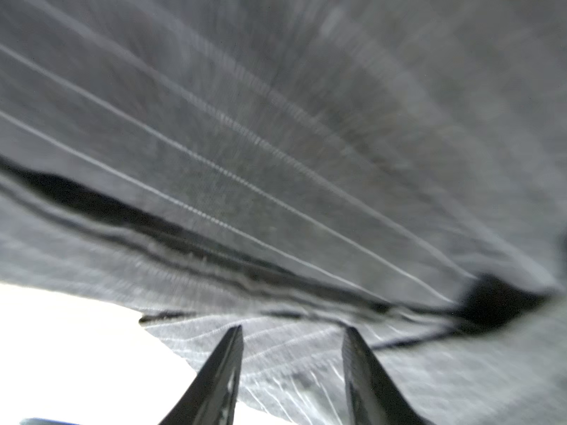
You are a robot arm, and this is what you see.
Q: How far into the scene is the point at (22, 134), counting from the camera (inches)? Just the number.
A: 3.0
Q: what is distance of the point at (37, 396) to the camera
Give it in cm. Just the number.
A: 19.6
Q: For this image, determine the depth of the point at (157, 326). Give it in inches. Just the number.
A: 5.2
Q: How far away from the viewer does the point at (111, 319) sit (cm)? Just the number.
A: 13.9
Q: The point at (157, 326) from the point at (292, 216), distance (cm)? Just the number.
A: 10.0
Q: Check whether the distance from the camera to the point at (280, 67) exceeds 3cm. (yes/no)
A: yes
